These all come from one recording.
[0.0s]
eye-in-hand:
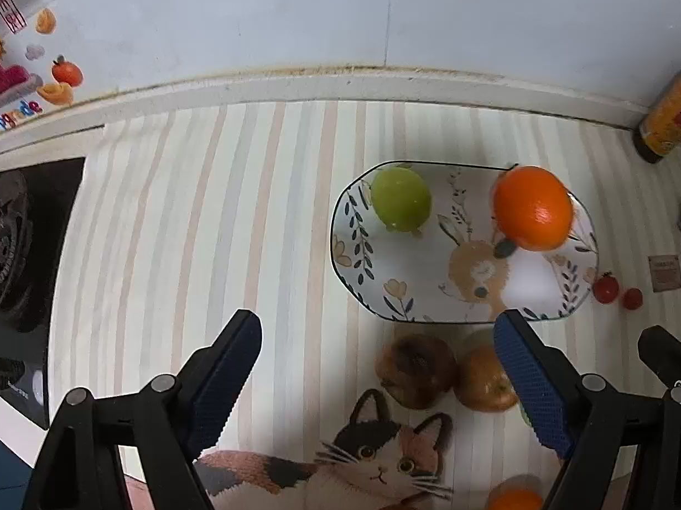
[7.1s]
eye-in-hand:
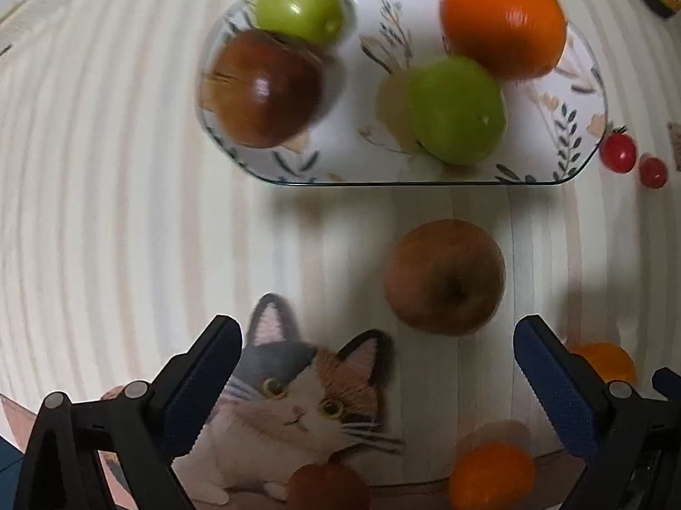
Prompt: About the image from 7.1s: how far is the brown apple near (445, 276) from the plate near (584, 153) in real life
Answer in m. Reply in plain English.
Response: The Euclidean distance from the plate near (584, 153) to the brown apple near (445, 276) measures 0.132 m.

